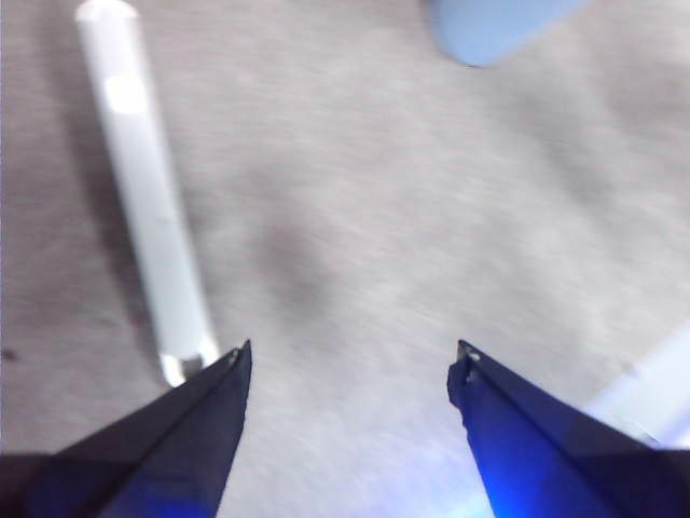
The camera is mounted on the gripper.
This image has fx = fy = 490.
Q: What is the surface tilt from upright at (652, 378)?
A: around 89 degrees
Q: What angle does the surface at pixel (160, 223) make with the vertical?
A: around 85 degrees
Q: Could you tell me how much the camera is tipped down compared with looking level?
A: around 63 degrees
